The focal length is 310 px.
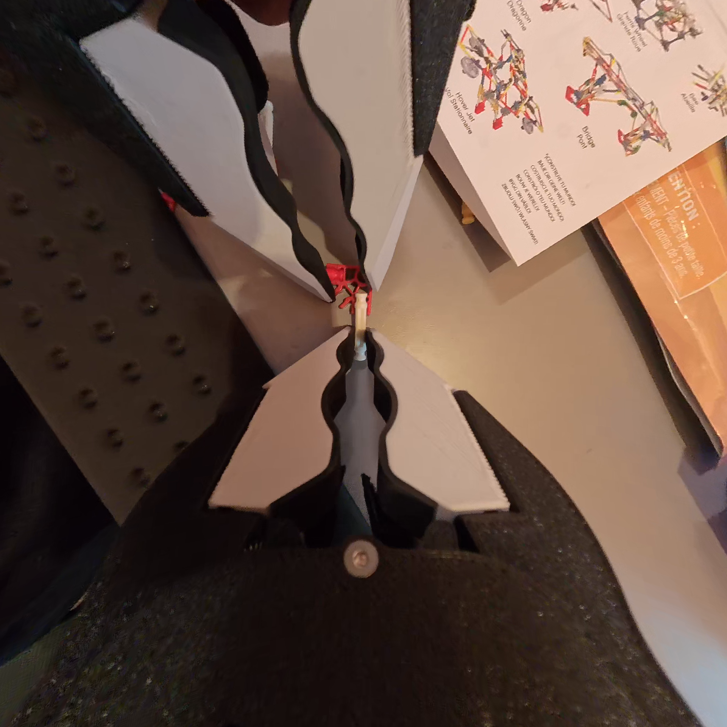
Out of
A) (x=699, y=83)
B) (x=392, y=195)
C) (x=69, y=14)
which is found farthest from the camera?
(x=699, y=83)

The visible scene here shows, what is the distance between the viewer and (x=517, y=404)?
0.163 metres

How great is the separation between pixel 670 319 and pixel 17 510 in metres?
0.359

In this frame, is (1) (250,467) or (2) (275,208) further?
(2) (275,208)

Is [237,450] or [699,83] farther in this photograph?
[699,83]

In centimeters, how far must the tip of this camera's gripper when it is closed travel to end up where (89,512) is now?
23.5

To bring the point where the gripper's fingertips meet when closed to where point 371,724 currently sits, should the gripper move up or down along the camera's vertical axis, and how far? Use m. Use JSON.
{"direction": "down", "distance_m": 0.058}

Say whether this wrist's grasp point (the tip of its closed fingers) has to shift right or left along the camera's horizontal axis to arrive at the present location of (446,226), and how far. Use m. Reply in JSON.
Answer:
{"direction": "right", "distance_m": 0.042}

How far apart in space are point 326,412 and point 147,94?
8.6 cm

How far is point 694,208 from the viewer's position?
143 mm

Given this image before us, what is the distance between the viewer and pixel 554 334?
16.2cm

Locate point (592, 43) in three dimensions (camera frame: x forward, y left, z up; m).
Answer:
(0.134, -0.100, 0.140)

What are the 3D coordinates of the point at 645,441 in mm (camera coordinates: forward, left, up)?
(165, -153, -42)

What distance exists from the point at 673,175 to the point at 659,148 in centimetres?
1.6

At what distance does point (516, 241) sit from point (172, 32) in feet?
0.432

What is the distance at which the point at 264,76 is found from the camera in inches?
3.82

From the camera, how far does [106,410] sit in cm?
14.0

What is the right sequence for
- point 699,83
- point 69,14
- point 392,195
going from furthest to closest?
point 699,83 > point 392,195 > point 69,14

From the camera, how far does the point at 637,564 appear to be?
16.9 cm

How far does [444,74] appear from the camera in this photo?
0.071m

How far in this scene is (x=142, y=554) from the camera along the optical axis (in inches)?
2.17

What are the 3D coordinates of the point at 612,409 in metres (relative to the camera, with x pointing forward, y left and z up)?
(0.164, -0.134, -0.025)

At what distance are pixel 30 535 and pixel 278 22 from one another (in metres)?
0.282

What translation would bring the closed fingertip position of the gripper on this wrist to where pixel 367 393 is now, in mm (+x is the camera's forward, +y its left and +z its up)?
(9, -2, -31)

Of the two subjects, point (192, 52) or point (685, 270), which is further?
point (685, 270)

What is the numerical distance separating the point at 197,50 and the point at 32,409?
0.705ft

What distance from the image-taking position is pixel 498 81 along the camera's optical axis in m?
0.133
